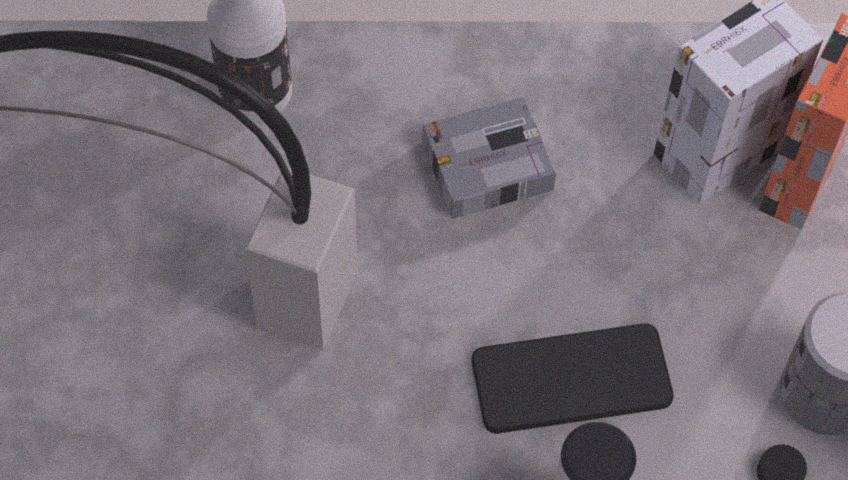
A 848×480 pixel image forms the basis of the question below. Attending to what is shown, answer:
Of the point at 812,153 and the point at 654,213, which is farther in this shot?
the point at 654,213

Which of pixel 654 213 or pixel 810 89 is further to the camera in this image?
pixel 654 213

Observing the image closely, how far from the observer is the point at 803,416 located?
1.407 metres

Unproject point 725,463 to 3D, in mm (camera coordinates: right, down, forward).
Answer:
(233, 173, 1410)

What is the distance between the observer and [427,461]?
1.407m

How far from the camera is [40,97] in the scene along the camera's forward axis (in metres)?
1.561

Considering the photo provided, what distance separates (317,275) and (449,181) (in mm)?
200

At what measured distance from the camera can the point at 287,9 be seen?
7.950ft

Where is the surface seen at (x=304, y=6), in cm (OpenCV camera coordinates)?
(-15.9, -31.1, 242.6)

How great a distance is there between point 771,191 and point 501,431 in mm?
300

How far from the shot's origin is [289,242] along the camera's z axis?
1.341m

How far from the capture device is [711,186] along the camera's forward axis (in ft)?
4.933

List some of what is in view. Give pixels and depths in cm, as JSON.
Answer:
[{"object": "phone", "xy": [571, 378], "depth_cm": 143.3}]

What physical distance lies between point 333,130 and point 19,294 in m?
0.295

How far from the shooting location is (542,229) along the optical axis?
150.6 cm

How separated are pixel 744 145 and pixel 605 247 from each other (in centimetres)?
14.0

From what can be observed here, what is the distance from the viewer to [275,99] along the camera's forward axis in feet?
5.039
